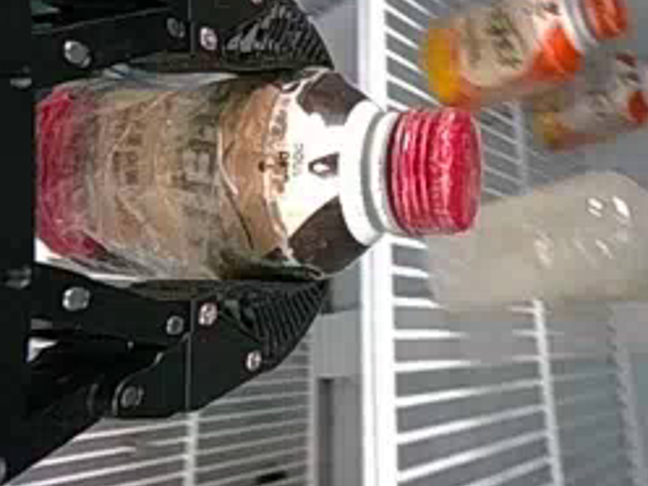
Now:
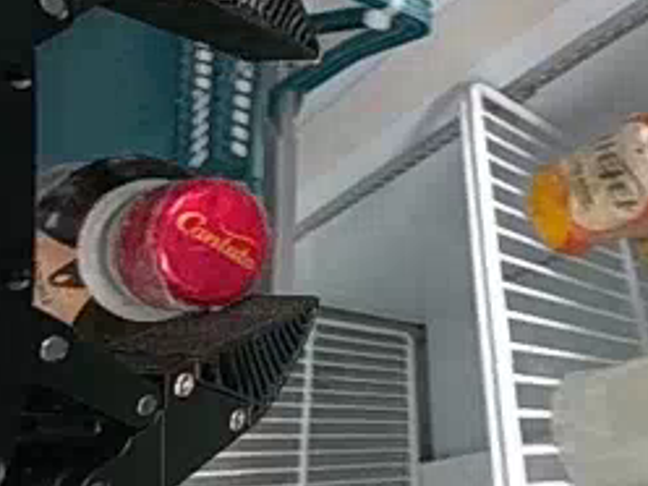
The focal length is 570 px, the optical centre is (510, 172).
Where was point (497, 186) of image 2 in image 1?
[391, 36]
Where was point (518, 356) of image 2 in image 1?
hidden
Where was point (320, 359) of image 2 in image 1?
hidden
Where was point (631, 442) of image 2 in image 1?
[488, 268]
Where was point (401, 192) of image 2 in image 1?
hidden
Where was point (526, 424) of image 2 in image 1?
[397, 251]
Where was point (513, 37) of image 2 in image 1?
out of view
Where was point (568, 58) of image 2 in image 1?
out of view
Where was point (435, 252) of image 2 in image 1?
hidden
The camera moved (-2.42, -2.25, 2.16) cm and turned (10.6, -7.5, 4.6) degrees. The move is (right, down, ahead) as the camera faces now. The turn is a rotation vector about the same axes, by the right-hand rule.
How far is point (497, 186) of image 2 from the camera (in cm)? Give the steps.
In image 1: (391, 36)
Lens distortion: small
Without the rotation = (391, 36) rotated by (-10.6, 7.5, -4.6) degrees = (463, 152)
Disparity in x = 463 − 497 = -34 px
Pixels from centre = 463 − 510 = -47 px
Depth = (focal length × move right − pixels from centre × move ahead) ÷ disparity = (570 × (-2.42) − (-47) × 2.16) ÷ (-34) = (-1379.4 − (-101.52)) ÷ (-34) = -1277.88 ÷ (-34) = 37.6 cm
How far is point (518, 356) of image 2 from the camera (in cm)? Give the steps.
In image 1: hidden, so can't triangulate
Depth by eye ≈ 31.7 cm
